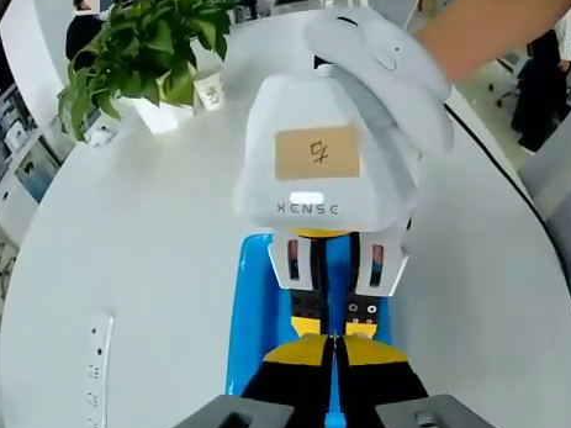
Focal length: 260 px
<question>Depth-wise, the spot at 443,402 or the spot at 170,233: which comes first?
[1] the spot at 170,233 [2] the spot at 443,402</question>
<answer>2</answer>
<question>Depth-wise, the spot at 174,322 or the spot at 413,362: which comes first?
[1] the spot at 413,362 [2] the spot at 174,322</question>
<answer>1</answer>
<question>Depth-wise, the spot at 542,147 or the spot at 220,156: which comes first?
[1] the spot at 220,156 [2] the spot at 542,147</question>
<answer>2</answer>
<question>Measure how far the spot at 220,156 and the spot at 413,362 are from each other.
[1] 0.39 meters [2] 0.22 meters [3] 1.16 meters [4] 0.67 meters</question>
<answer>1</answer>
<question>Give me the range from the camera to the spot at 232,104.
[1] 0.18 meters [2] 0.31 meters [3] 0.88 meters [4] 0.52 meters</question>
<answer>4</answer>
<question>How far off is the spot at 542,147 from the spot at 170,233?
[1] 0.84 meters [2] 0.54 meters</question>
<answer>2</answer>
<question>How far is it from the spot at 443,402 over to the spot at 232,104?
[1] 0.87 meters [2] 0.57 meters</question>
<answer>2</answer>
